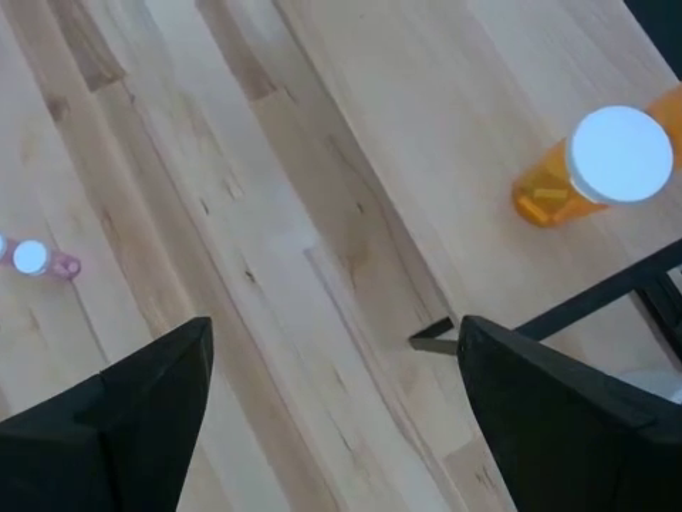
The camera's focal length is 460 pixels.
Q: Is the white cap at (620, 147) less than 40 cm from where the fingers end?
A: Yes
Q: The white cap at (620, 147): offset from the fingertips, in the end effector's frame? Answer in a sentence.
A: Measured from the fingertips in the gripper's own frame, the white cap at (620, 147) lies 0.136 m right, 0.030 m up and 0.115 m forward.
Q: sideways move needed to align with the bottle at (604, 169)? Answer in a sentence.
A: To line the gripper up with the bottle at (604, 169), it needs to move 0.128 m right.
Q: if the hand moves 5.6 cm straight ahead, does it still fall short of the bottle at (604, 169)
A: Yes
